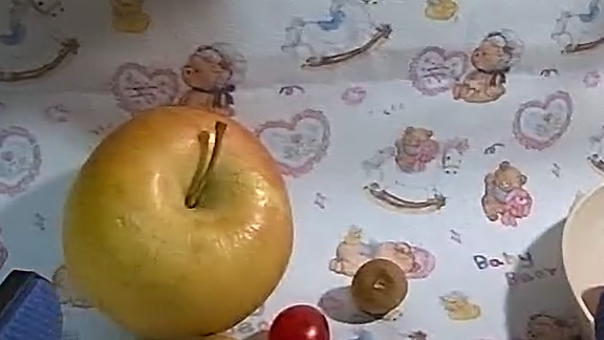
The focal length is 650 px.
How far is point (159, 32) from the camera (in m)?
0.253
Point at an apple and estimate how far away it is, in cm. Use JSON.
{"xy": [177, 208], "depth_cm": 21.9}
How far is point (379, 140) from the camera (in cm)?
30.2
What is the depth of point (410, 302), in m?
0.270
